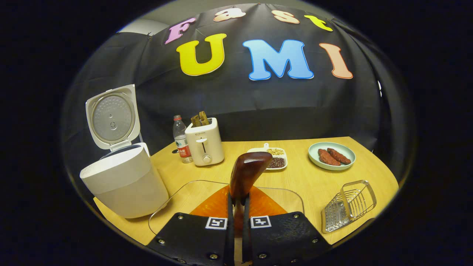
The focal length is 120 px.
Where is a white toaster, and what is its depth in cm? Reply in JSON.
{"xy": [202, 136], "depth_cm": 39.8}
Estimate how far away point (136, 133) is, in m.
0.33
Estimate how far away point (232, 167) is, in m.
0.42
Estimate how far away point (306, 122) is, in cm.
53.2
